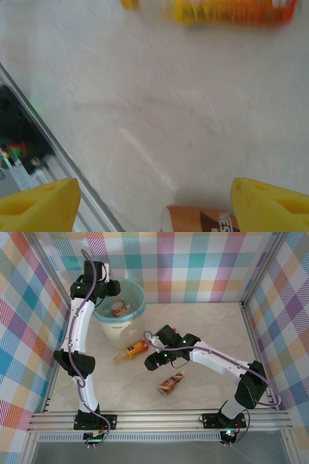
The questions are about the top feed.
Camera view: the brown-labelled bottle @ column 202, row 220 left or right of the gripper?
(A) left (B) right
(B)
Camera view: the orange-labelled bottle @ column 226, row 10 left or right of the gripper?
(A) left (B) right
(B)
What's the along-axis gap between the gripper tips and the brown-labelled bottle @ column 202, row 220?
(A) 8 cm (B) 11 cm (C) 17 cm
(A)
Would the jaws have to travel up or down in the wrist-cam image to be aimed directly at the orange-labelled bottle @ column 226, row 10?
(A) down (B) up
(B)
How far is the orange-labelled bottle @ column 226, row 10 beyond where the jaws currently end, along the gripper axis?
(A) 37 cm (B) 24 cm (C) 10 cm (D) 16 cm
(D)
